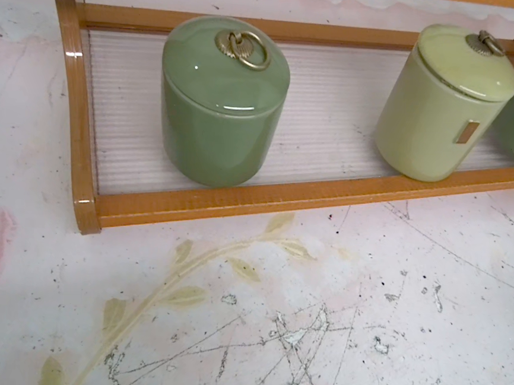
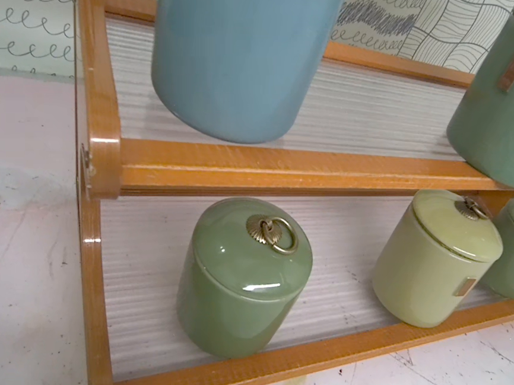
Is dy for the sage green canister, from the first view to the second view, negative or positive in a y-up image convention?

negative

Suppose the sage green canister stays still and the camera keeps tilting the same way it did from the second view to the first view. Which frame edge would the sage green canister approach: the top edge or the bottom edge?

the top edge

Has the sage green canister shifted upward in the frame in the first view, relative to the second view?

yes

